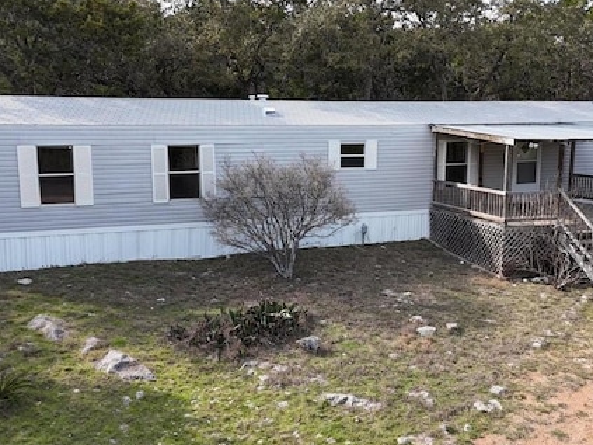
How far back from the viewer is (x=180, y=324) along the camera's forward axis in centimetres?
978

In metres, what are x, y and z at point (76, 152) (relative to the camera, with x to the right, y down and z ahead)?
(-4.18, -1.34, 12.51)

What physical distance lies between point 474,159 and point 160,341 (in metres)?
9.80

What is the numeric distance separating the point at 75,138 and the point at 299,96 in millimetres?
12647

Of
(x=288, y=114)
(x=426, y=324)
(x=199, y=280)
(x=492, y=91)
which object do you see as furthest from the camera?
(x=492, y=91)

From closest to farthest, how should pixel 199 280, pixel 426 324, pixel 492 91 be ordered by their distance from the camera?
1. pixel 426 324
2. pixel 199 280
3. pixel 492 91

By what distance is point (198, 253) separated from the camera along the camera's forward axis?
13717 mm

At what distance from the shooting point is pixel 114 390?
759cm

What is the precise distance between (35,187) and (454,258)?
28.6ft

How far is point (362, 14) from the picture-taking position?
22.4 metres

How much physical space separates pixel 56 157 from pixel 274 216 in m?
4.47

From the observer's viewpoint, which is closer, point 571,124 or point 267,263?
point 267,263

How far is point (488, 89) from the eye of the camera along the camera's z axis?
88.2ft

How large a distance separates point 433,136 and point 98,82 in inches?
455

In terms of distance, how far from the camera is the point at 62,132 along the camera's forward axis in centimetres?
1234

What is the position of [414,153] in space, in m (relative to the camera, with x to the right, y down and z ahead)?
(2.79, -1.62, 15.11)

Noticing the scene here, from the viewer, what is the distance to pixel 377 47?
74.9 ft

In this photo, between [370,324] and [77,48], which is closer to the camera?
[370,324]

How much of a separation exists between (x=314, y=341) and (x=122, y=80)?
15471 mm

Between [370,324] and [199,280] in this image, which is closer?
[370,324]

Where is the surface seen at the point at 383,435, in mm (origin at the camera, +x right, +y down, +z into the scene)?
(891, 2179, 6586)

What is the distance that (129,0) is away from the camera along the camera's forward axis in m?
22.8

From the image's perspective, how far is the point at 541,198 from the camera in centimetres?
1303
